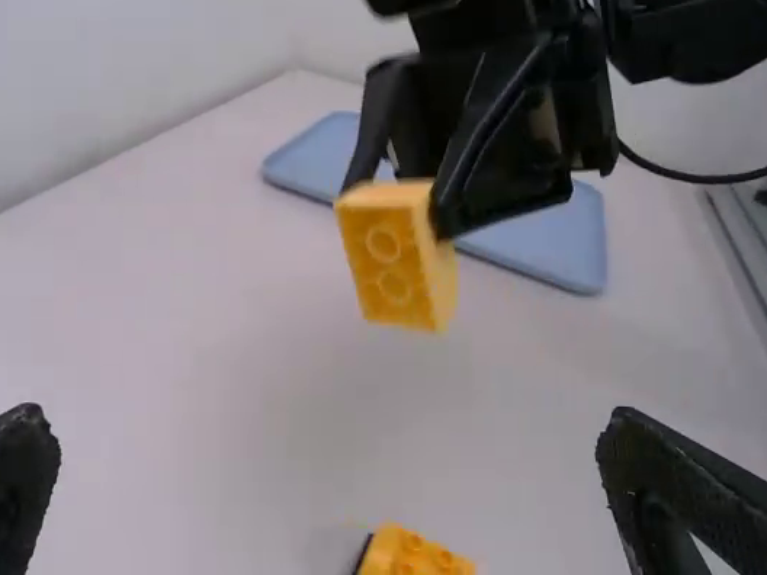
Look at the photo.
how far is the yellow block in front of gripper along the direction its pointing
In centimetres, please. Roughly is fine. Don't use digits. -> Nine centimetres
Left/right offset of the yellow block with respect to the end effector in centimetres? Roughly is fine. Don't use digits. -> Two centimetres to the right
